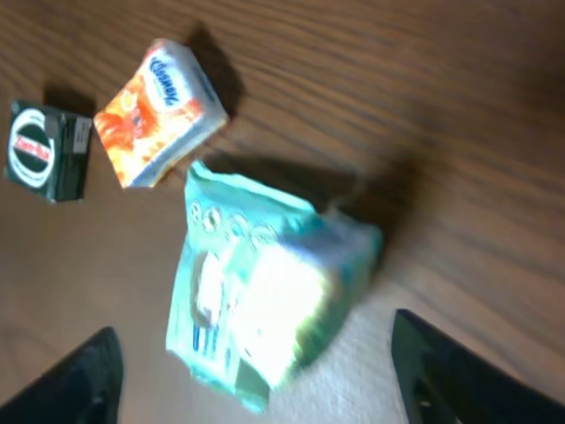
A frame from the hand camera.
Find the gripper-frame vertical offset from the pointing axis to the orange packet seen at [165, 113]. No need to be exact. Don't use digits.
Up by three centimetres.
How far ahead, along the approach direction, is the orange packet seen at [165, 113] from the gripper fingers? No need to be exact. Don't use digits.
Thirteen centimetres.
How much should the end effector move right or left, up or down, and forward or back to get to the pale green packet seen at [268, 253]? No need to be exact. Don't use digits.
Right by one centimetre, up by zero centimetres, forward by four centimetres.
